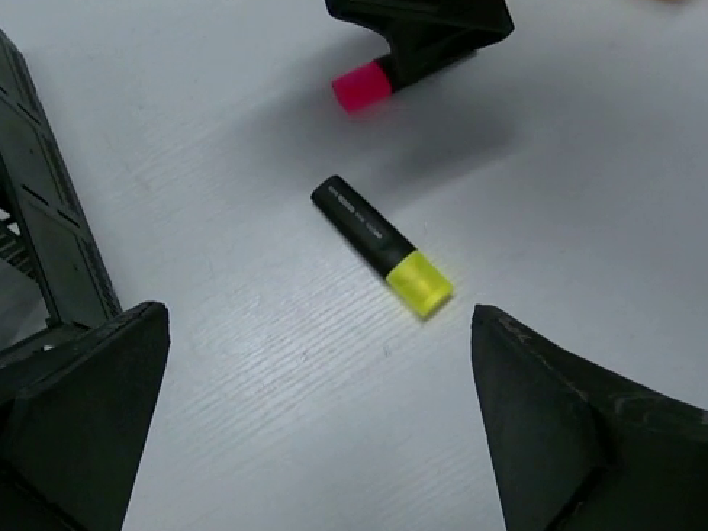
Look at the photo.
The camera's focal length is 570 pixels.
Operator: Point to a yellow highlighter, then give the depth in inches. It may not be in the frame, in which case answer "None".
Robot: column 380, row 245, 13.5 inches
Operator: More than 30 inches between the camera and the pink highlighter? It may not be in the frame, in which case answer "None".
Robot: no
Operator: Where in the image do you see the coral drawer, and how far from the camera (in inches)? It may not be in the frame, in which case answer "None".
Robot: None
